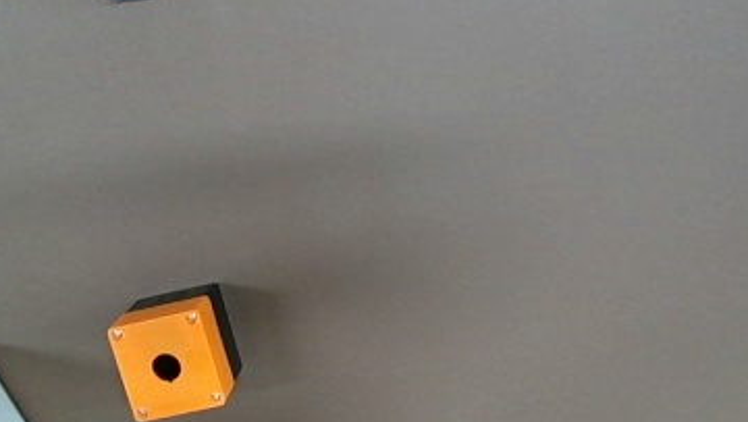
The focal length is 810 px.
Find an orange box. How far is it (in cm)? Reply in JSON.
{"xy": [175, 352], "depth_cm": 59.4}
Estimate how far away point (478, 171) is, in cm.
62.6
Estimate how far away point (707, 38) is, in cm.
60.1
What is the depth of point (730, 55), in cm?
60.3
